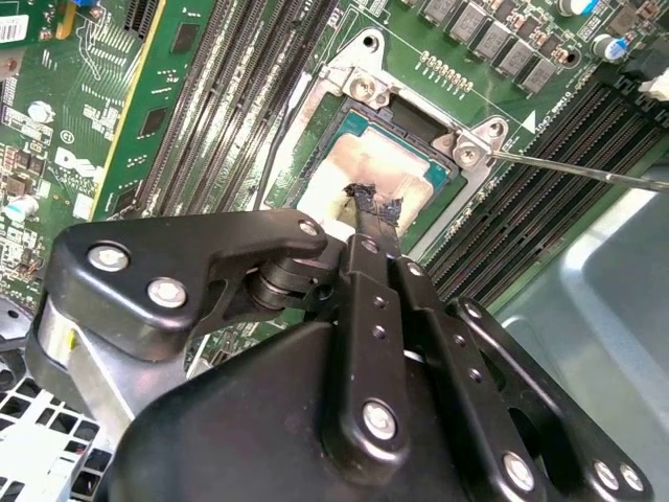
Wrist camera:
How far back from the lens is the cpu at pixel column 389, row 166? Reply in plain English.
6.1 inches.
At what distance from the camera does point column 390, row 50 appear? Reply in plain English.
It's roughly 5.5 inches from the lens.
How much is the distance from point column 309, row 263 to the cpu at pixel column 389, row 166? Reply in plain English.
Around 2.5 inches, point to point.
